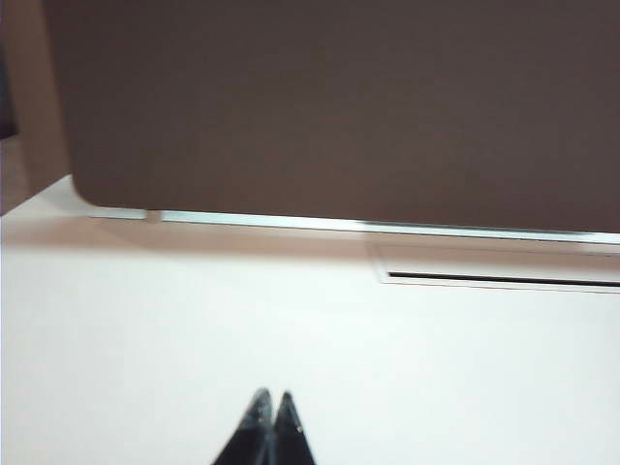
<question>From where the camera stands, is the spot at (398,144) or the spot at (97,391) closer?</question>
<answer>the spot at (97,391)</answer>
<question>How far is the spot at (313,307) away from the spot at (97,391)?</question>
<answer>roughly 21.1 centimetres</answer>
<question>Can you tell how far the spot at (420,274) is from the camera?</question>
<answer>roughly 54.9 centimetres</answer>
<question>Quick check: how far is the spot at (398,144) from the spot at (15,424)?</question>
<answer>roughly 49.6 centimetres</answer>
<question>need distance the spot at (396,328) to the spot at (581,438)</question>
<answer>roughly 17.2 centimetres</answer>
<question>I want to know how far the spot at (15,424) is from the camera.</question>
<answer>roughly 30.0 centimetres</answer>
